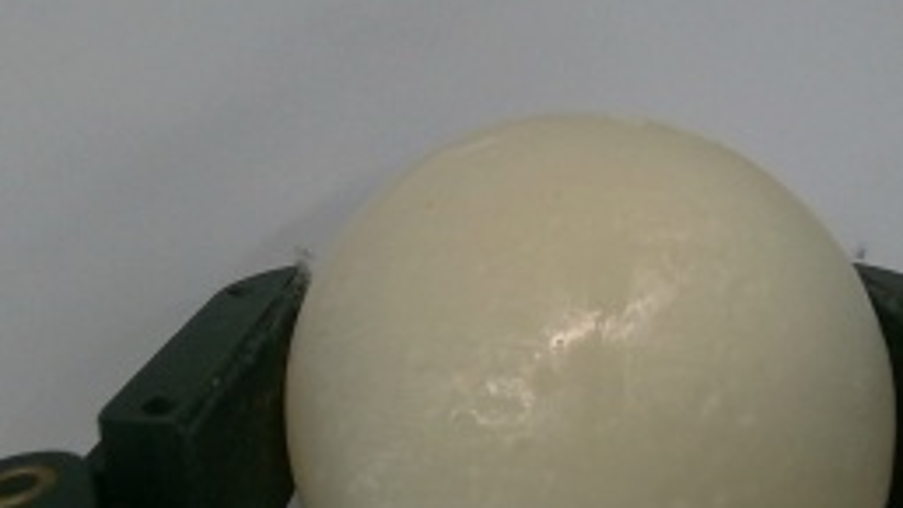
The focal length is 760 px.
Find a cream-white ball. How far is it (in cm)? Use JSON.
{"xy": [593, 404], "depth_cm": 7.0}
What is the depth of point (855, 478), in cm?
7.3
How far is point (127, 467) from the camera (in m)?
0.065
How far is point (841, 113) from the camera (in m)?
0.133
